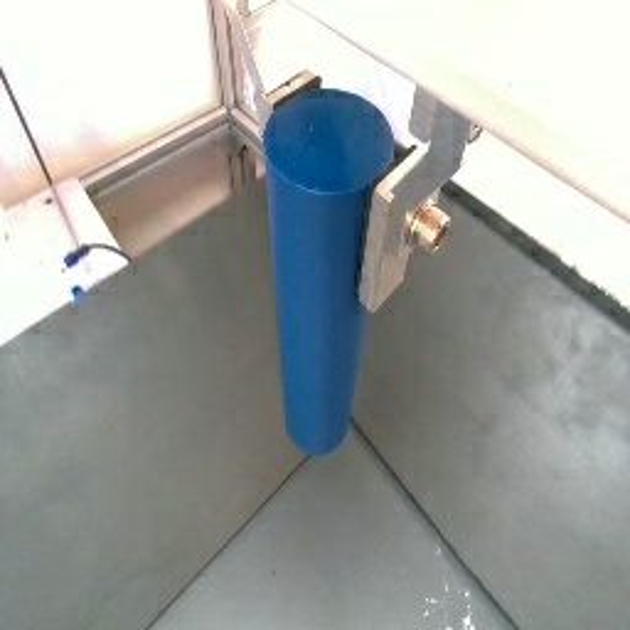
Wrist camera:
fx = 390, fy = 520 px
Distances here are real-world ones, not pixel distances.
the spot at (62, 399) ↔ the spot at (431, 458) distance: 31.9 cm
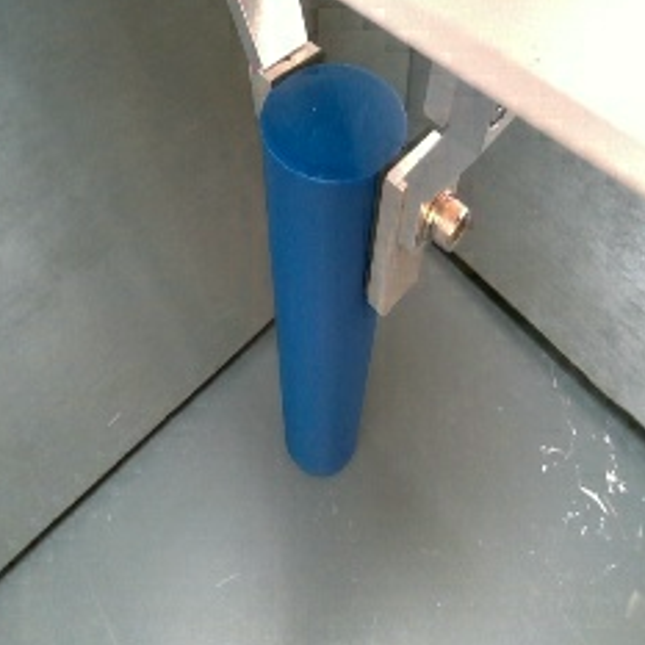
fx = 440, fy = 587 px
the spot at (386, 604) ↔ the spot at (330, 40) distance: 24.2 cm
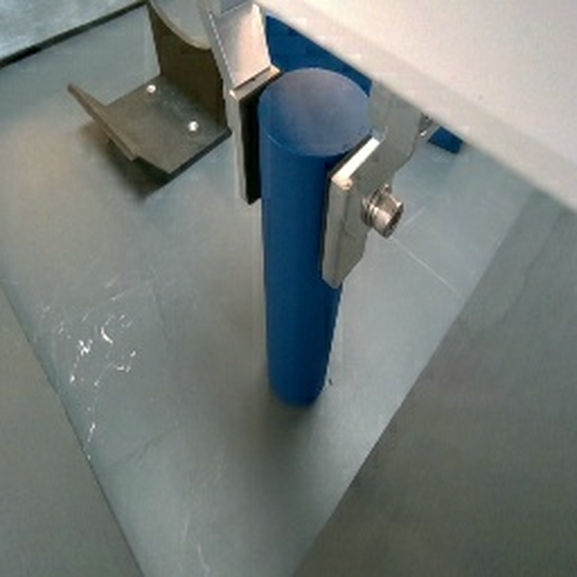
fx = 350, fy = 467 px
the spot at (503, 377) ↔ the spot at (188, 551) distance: 18.6 cm
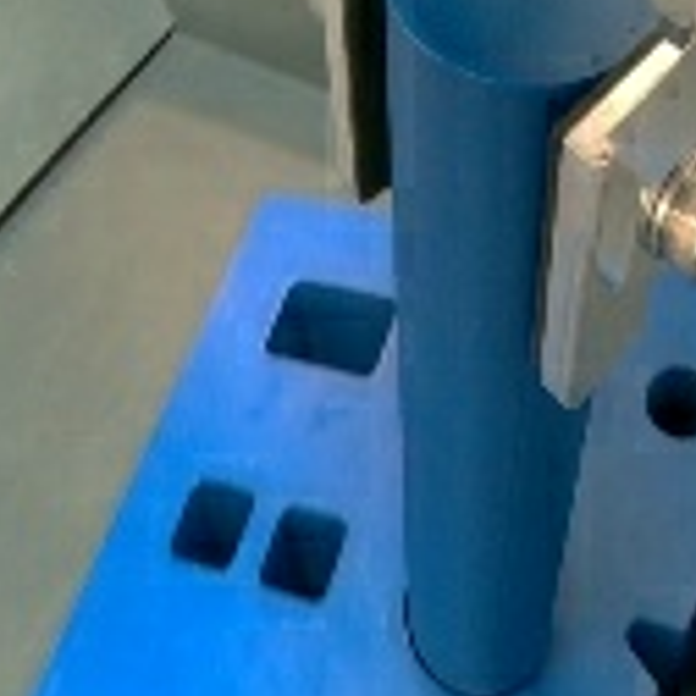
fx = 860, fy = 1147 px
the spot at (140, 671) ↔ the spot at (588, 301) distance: 18.6 cm
